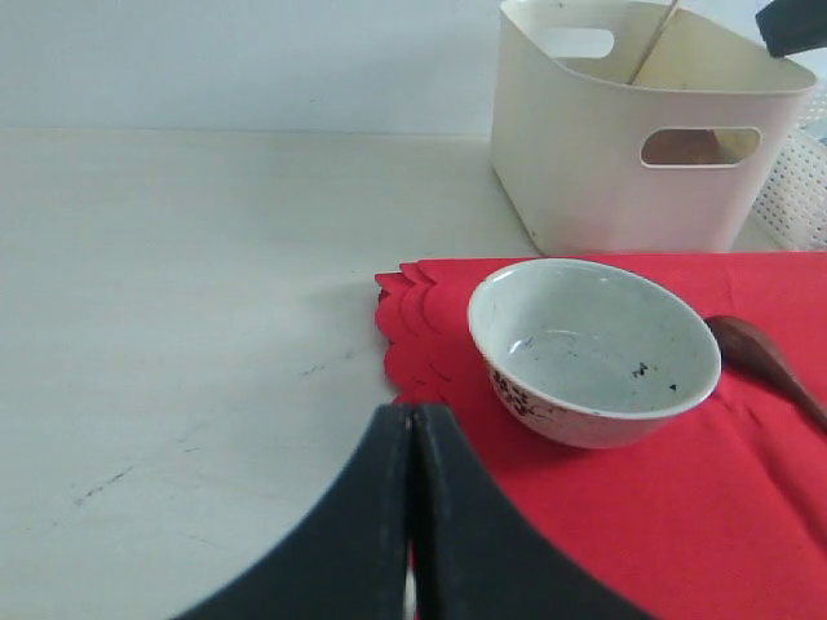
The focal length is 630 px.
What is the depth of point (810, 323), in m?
0.421
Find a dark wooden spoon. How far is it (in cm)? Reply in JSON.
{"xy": [763, 355], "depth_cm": 37.8}
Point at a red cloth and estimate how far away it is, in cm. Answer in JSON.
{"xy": [672, 518], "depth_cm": 30.3}
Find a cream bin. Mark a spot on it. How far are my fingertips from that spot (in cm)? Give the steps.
Where the fingertips would meet: pixel (419, 450), depth ~ 12.0 cm
Cream bin: pixel (620, 181), depth ~ 41.7 cm
Forward = object depth - fingertip depth = 41.7 - 12.0 = 29.7 cm
Right of the fingertips ~ 13.5 cm
Down from the fingertips ~ -9.7 cm
Total distance = sqrt(forward**2 + right**2 + down**2) = sqrt(29.7**2 + 13.5**2 + (-9.7)**2) = 34.0 cm
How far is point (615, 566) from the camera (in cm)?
28.3
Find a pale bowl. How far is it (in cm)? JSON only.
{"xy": [593, 350], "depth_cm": 39.6}
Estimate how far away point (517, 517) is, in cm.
8.0
